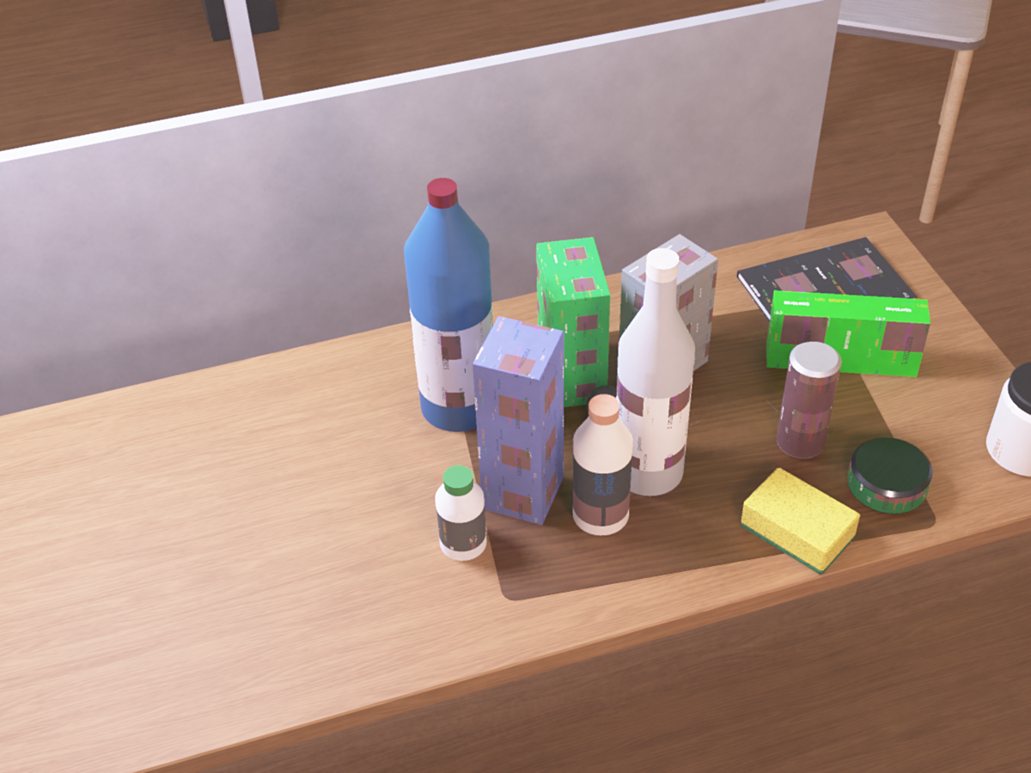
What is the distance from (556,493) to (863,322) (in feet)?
1.308

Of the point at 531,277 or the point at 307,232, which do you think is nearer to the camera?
the point at 307,232

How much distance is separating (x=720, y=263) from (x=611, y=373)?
0.245m

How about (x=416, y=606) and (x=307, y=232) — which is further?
(x=307, y=232)

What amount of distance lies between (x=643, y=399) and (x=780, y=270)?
42.6 cm

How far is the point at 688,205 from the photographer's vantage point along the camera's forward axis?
198.5 centimetres

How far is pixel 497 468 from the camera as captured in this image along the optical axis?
141.5 cm

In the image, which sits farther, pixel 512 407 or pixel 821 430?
pixel 821 430

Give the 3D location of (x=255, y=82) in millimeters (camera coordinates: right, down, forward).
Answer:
(-517, -605, 2732)

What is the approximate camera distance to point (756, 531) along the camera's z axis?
1432 mm

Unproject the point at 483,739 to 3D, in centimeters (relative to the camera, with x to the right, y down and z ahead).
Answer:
(-5.1, 55.3, 215.5)

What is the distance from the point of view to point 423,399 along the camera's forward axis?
1544mm

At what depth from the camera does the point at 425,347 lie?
1472 mm

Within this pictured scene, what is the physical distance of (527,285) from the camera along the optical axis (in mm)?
1995

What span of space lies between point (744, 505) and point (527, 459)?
233 mm

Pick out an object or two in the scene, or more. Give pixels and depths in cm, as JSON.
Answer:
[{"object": "bottle", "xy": [656, 380], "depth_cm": 135.5}, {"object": "can", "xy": [889, 475], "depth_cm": 144.6}]

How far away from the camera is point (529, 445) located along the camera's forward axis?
1.370 meters

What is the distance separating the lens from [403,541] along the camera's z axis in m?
1.446
